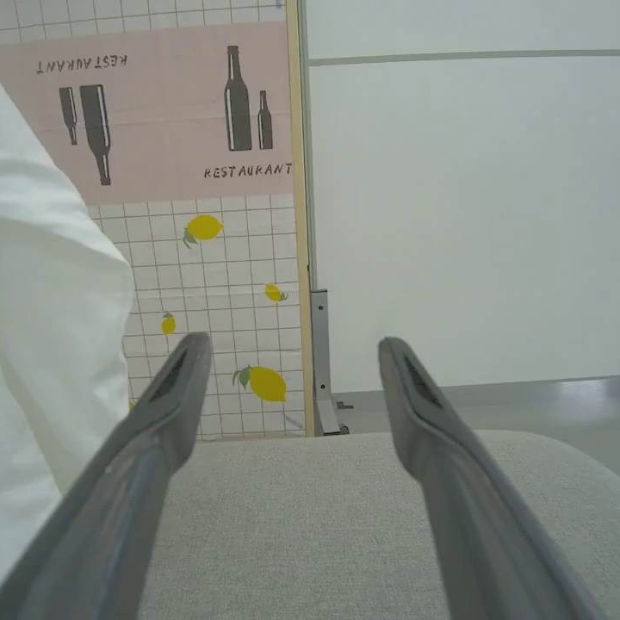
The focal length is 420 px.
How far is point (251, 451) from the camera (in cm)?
44.7
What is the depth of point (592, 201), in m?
0.981
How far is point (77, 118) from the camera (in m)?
0.809
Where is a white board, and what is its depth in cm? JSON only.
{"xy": [541, 186], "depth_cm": 97.6}
